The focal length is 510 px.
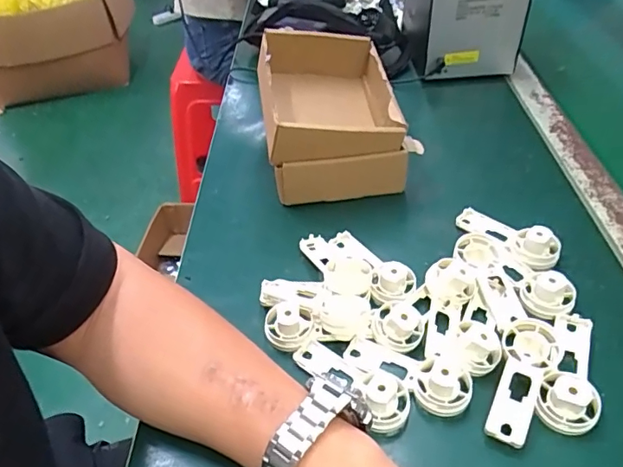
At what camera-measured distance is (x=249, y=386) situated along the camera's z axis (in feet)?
1.06

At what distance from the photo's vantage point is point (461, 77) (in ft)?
2.43

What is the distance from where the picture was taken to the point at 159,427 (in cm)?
34.5

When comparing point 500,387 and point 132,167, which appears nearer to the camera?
point 500,387

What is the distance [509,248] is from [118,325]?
0.34 m

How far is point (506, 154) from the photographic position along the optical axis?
0.57m

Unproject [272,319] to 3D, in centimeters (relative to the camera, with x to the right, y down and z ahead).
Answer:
(-3.2, 7.0, 41.2)

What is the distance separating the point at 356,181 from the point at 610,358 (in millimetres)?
266

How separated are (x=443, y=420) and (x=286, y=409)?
0.397ft

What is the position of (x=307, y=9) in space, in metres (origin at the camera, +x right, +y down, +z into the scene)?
(-0.006, -0.317, 0.716)

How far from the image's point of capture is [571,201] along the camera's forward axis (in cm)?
53.0

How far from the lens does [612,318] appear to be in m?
0.41

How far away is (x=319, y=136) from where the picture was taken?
482 millimetres

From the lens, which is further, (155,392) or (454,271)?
(454,271)

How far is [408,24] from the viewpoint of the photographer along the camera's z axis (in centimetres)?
80.7

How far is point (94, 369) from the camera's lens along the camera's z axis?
35.5cm

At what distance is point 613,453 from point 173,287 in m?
0.32

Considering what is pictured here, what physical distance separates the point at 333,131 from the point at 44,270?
0.919ft

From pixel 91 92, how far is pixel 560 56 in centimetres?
179.4

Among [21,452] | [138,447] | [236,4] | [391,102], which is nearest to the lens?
[21,452]

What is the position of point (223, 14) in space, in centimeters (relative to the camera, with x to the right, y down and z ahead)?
(-20.6, -51.3, 117.6)

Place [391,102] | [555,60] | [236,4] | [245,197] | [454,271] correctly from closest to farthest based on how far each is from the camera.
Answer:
[454,271] < [391,102] < [245,197] < [555,60] < [236,4]
